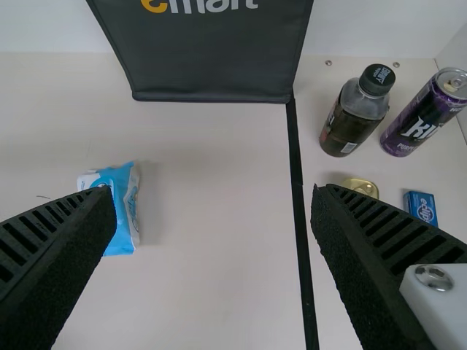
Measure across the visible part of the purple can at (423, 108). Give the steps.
Physical span ≈ 5.3 cm
Endpoints: (413, 99), (441, 126)
Span in the image = sqrt((441 - 413)^2 + (126 - 99)^2) = 39 px
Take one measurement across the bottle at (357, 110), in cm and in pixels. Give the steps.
Physical span ≈ 6.6 cm
Endpoints: (337, 100), (380, 121)
Span in the image = sqrt((380 - 337)^2 + (121 - 100)^2) = 48 px
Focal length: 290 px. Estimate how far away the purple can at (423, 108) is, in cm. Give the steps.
Distance = focal length * physical span / span in the image = 290 * 5.3 / 39 = 39.4 cm
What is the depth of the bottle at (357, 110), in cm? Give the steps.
Distance = focal length * physical span / span in the image = 290 * 6.6 / 48 = 39.9 cm
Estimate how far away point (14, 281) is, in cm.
6.5
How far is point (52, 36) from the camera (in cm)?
56.1
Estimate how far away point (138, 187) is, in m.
0.472
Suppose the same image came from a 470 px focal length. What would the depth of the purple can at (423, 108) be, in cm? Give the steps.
Distance = focal length * physical span / span in the image = 470 * 5.3 / 39 = 63.9 cm
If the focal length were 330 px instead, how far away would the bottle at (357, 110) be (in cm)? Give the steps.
Distance = focal length * physical span / span in the image = 330 * 6.6 / 48 = 45.4 cm
